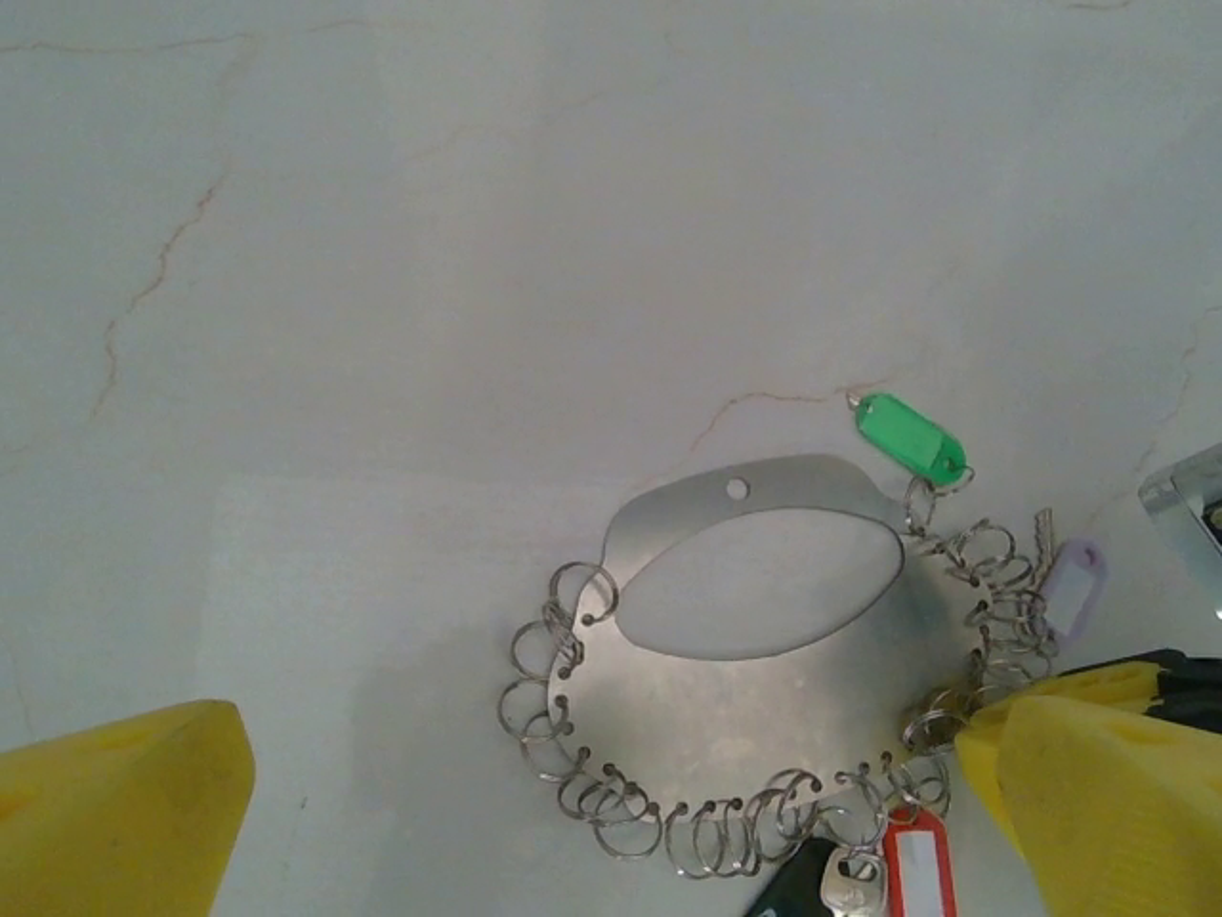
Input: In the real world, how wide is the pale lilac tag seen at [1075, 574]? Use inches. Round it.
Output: 1in
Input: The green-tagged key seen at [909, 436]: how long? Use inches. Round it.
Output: 2in
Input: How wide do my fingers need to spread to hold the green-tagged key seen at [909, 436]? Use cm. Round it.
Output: 2cm
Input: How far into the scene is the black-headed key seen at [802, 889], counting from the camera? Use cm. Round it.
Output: 25cm
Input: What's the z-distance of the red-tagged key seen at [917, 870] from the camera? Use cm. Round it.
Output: 26cm
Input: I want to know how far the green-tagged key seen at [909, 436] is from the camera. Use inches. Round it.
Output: 12in
